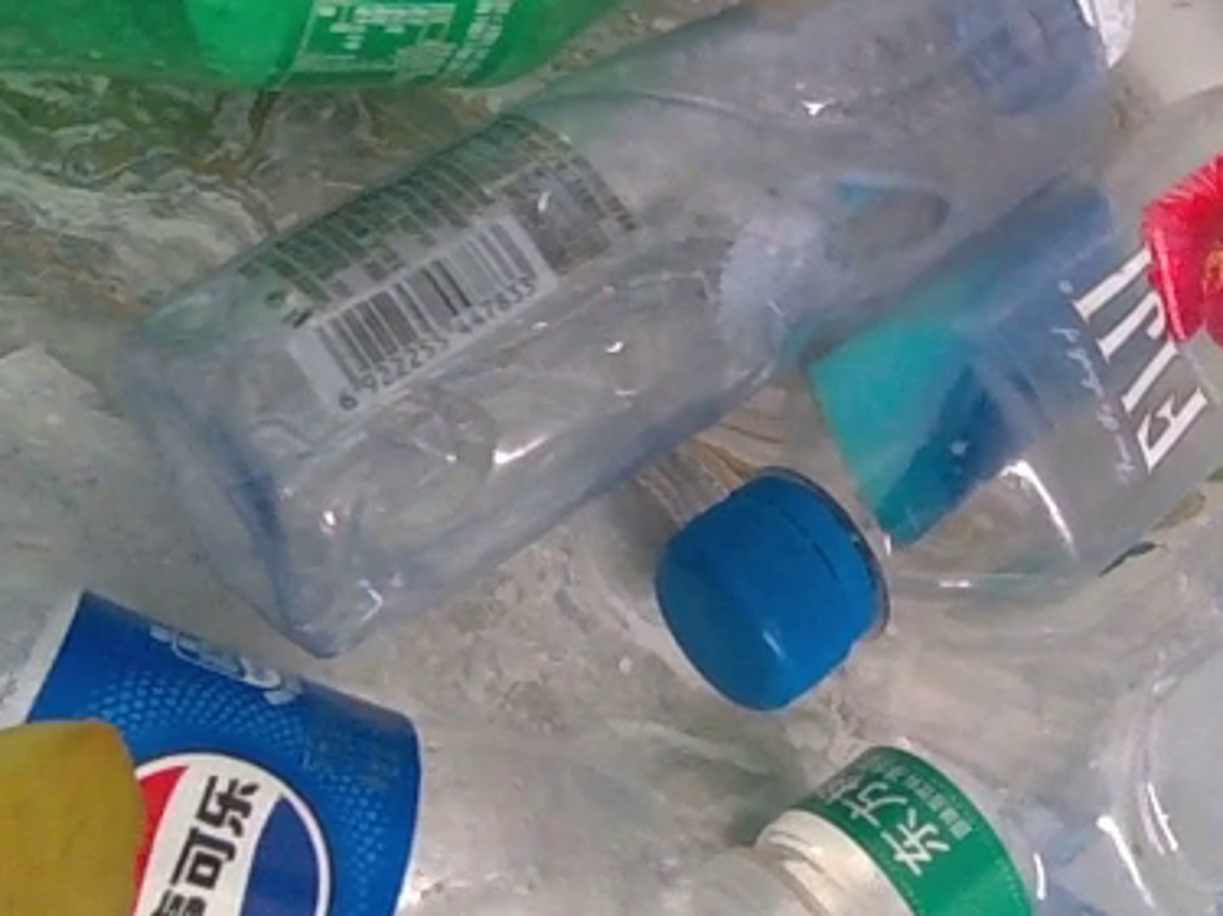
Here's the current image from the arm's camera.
> If the blue cap @ (771,585) tows the blue label @ (275,777) behind it, which way is the pair heading in the image, left or right?
right
> Were the blue label @ (275,777) swapped with the blue cap @ (771,585), would the blue label @ (275,777) move toward the left side of the frame?
no
